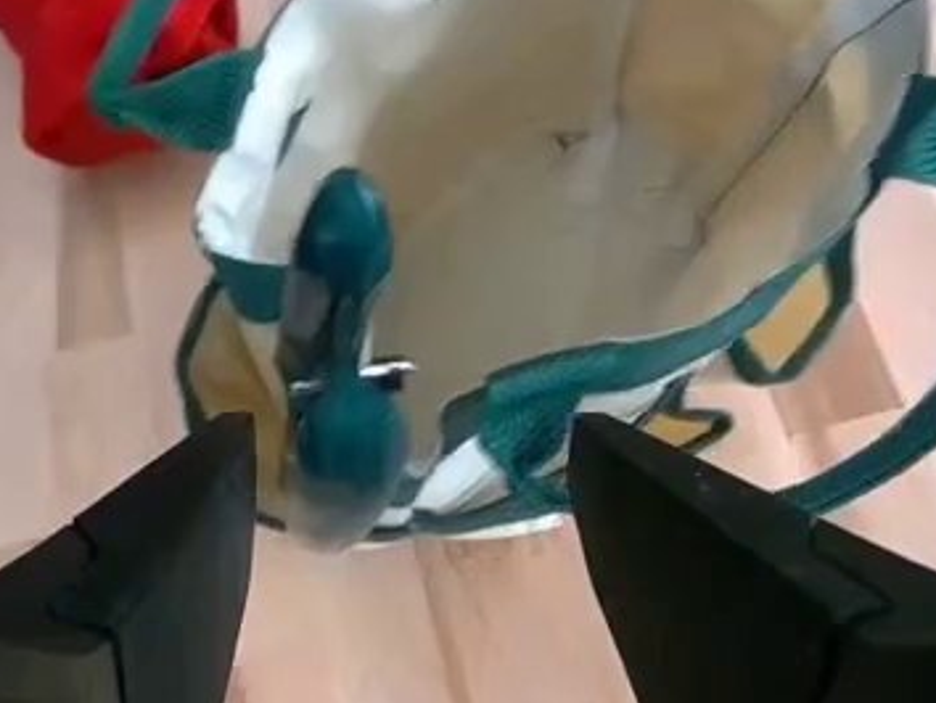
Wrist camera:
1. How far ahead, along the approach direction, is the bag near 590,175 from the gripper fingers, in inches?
9.1
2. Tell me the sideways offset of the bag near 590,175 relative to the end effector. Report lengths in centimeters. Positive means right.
8.4
